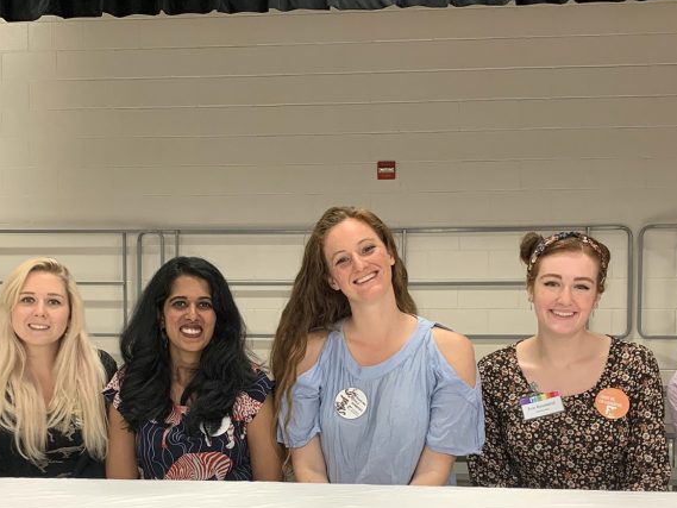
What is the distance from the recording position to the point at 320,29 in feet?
15.1

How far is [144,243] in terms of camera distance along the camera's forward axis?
15.2 feet

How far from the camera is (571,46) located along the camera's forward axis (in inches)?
178

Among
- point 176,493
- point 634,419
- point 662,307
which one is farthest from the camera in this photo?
point 662,307

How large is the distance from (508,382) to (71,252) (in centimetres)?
341

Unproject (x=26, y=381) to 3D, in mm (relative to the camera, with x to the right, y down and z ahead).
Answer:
(-747, 305, 1908)

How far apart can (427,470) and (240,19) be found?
11.3 ft

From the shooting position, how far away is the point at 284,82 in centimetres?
463

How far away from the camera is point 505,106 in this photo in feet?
14.9

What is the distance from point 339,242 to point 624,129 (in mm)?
3121

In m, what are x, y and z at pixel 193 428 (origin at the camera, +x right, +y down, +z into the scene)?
(-0.33, 0.40, 1.83)

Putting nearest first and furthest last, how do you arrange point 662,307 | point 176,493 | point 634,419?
point 176,493, point 634,419, point 662,307

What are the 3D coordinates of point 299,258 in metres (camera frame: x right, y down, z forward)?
(-0.22, 0.03, 4.61)

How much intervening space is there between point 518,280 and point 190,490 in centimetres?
349

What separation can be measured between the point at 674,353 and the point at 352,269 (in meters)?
3.21

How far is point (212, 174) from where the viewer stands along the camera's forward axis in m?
4.63

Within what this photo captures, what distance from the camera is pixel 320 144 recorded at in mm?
4608

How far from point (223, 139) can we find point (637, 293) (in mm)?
2427

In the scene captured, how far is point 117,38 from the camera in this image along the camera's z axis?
4.65m

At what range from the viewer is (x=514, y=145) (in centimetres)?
455

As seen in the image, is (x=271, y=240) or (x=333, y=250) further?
(x=271, y=240)

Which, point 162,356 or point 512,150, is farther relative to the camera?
point 512,150

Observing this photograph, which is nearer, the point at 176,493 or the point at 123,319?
the point at 176,493
